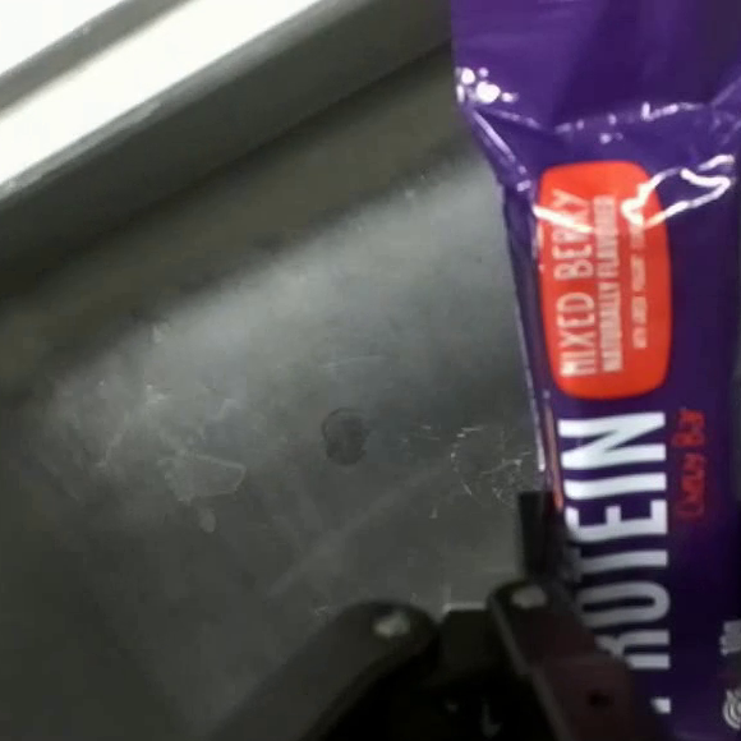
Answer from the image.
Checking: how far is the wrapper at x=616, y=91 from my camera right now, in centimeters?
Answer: about 12.6 cm
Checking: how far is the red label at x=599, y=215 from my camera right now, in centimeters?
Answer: about 13.0 cm
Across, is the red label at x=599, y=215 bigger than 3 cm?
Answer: no
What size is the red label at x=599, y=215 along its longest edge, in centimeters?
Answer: about 3.4 cm
